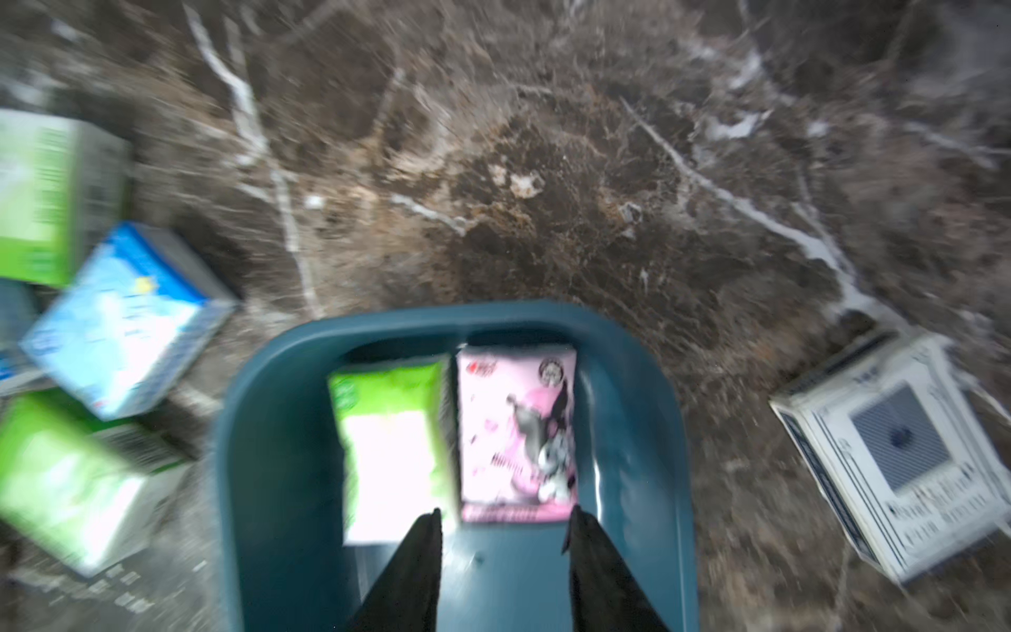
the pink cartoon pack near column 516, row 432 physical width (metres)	0.050
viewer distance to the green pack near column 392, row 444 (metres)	0.151
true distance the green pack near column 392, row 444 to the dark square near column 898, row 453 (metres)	0.226
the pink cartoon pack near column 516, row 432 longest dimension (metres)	0.072
